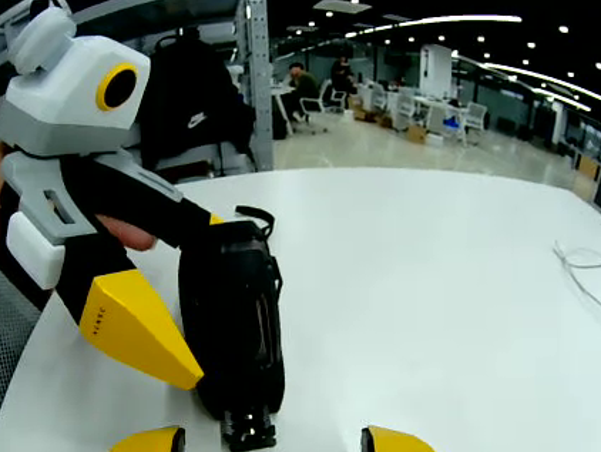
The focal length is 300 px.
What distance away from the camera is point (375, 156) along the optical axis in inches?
110.50

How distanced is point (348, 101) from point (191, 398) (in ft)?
15.968

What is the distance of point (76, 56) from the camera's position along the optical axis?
0.089 meters

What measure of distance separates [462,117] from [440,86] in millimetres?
1171

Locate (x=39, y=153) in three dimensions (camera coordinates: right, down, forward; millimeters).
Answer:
(-113, -40, 95)

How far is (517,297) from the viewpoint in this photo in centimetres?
22.8

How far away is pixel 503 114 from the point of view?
4.048 metres

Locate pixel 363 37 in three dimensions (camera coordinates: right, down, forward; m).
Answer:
(1.198, -3.460, 4.637)

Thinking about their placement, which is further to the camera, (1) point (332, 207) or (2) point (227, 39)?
(2) point (227, 39)

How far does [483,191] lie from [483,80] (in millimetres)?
5228

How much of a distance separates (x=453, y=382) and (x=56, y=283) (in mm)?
215

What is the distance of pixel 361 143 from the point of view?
10.512ft

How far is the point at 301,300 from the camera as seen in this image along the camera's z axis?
21.7cm

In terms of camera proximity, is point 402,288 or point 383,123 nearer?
point 402,288

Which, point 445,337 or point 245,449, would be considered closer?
point 245,449

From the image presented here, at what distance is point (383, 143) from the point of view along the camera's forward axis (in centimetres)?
329.7

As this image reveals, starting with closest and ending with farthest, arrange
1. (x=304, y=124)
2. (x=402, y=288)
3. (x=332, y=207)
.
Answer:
(x=402, y=288)
(x=332, y=207)
(x=304, y=124)

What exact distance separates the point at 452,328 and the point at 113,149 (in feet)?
0.833

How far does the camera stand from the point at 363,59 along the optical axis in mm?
4789

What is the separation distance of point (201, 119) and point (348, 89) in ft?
14.060

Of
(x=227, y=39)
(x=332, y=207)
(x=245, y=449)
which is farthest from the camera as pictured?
(x=227, y=39)

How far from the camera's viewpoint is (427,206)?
0.383m

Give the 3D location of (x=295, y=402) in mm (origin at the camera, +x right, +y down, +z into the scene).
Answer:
(-1, 95, 143)
